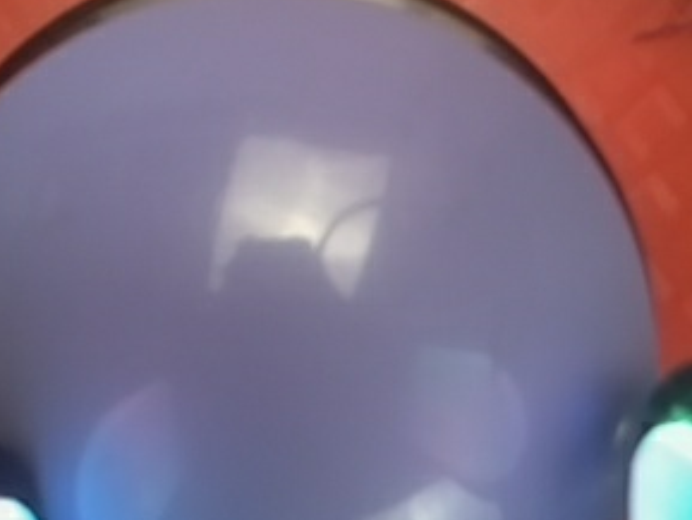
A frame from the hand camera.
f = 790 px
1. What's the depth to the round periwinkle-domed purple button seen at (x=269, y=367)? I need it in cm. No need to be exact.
Approximately 7 cm
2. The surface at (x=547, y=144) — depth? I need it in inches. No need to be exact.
Approximately 3 in
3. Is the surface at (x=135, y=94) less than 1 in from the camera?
No
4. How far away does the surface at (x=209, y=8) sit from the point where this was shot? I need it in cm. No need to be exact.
Approximately 6 cm
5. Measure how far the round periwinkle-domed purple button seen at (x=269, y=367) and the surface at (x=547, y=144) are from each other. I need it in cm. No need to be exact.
Approximately 3 cm
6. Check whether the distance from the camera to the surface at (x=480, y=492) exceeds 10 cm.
No
